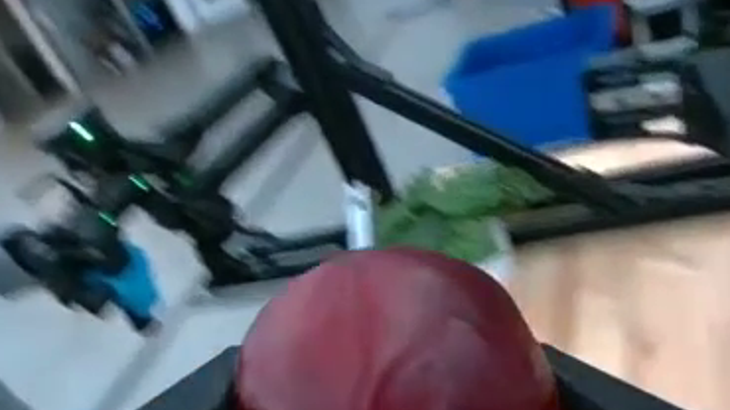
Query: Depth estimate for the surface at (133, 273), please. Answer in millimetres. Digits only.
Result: 685
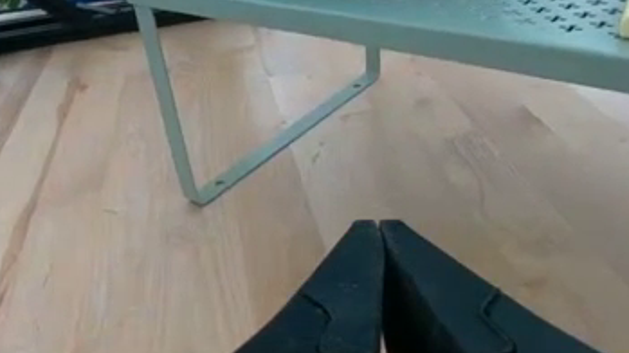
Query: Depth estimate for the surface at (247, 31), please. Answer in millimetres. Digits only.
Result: 675
